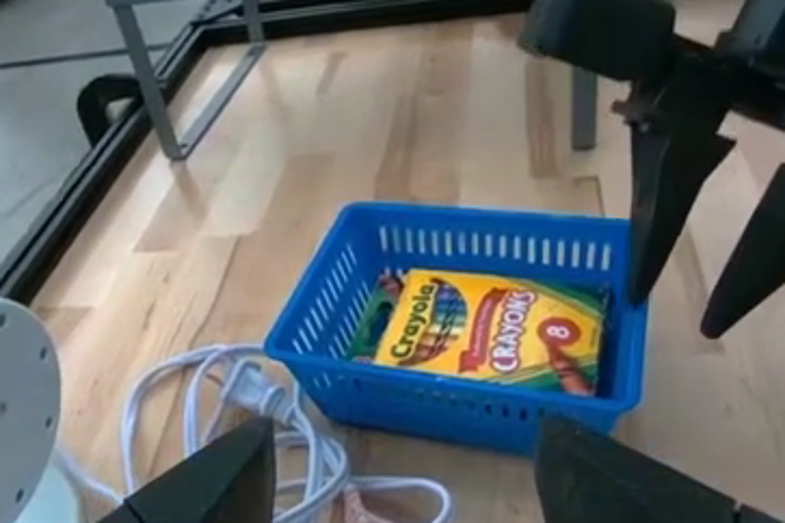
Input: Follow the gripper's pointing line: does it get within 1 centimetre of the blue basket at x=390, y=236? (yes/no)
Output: no
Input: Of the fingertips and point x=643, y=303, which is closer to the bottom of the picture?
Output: the fingertips
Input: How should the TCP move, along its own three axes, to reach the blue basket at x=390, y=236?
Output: 1.2 centimetres to the right, then 2.9 centimetres down, then 26.4 centimetres forward
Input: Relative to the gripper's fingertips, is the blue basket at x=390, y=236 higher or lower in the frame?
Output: higher
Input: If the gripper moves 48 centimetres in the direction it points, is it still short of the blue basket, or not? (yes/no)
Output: no
